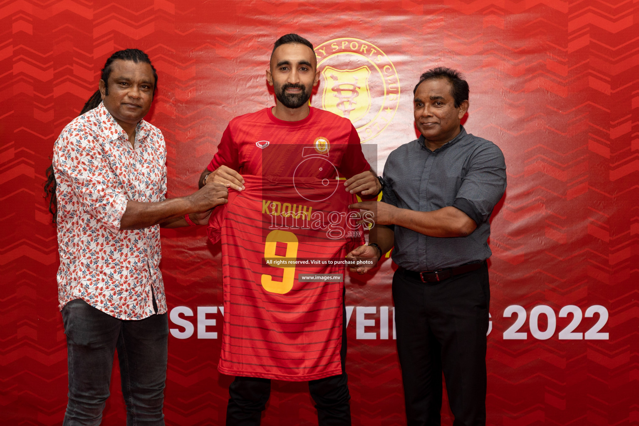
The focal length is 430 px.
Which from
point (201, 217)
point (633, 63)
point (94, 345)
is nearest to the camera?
point (94, 345)

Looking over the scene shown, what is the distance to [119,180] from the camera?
5.64ft

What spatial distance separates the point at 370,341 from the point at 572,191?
1.59m

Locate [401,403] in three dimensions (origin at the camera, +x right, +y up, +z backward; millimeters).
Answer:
(533, -1237, -2793)

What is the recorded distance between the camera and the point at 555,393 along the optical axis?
108 inches

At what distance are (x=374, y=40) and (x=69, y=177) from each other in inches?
76.4

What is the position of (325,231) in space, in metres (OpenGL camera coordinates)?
(0.03, -0.08, -1.93)

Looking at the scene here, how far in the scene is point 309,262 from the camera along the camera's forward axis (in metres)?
1.89

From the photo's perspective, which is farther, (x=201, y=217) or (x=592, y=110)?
(x=592, y=110)

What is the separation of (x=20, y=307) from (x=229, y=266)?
1.79 meters

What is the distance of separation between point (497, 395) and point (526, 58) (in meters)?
2.13

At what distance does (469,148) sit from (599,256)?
54.9 inches

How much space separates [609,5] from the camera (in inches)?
105

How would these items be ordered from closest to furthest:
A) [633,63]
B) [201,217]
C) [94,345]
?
1. [94,345]
2. [201,217]
3. [633,63]

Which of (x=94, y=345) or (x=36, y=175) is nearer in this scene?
(x=94, y=345)

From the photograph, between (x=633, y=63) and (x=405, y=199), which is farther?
(x=633, y=63)

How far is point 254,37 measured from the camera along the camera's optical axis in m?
2.72

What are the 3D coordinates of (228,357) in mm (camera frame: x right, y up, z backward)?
(-388, -616, -1841)

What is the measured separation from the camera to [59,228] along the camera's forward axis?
1.74 m

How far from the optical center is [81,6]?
8.86 ft

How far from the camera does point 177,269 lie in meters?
2.76

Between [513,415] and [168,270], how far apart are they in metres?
2.40

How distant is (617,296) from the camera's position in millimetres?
2709
